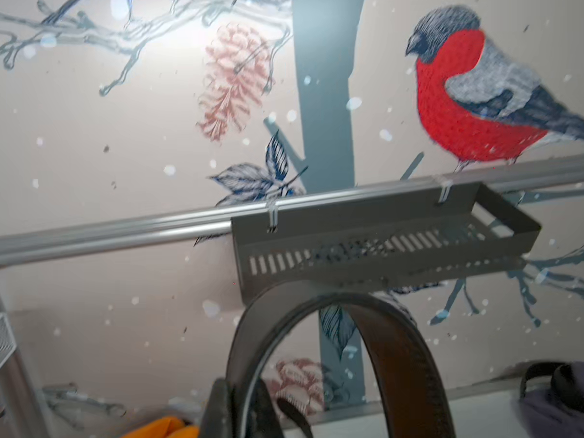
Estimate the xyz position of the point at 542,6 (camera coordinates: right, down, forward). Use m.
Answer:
(0.383, -0.313, 0.575)

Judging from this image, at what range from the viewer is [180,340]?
0.592m

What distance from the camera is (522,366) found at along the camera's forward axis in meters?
0.804

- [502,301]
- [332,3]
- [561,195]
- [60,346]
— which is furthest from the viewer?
[502,301]

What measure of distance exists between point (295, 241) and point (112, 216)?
29.9 centimetres

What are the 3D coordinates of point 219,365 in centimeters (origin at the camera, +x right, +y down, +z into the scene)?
(-14.4, 26.5, 62.9)

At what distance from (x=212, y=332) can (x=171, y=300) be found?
0.099m

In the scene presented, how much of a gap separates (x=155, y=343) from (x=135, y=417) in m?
0.161

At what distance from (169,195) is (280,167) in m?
0.189

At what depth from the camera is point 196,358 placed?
61.1 centimetres

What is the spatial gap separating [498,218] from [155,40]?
1.847 ft

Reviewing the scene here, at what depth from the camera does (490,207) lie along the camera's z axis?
1.831 ft

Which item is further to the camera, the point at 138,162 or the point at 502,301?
the point at 502,301

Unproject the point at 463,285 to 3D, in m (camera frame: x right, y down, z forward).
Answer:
(0.327, 0.121, 0.714)

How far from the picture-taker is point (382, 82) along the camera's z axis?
1.813 ft

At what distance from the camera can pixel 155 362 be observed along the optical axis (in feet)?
1.941

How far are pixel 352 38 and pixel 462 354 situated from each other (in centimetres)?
63.3

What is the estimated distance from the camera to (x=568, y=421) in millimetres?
621

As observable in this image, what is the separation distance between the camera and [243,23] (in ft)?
1.546

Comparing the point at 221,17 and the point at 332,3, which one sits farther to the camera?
the point at 332,3

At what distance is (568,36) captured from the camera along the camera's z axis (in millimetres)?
599

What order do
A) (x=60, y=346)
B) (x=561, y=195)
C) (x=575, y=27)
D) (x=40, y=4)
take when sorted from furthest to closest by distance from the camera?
(x=561, y=195) > (x=575, y=27) > (x=60, y=346) > (x=40, y=4)

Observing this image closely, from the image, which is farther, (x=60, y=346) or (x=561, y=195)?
(x=561, y=195)
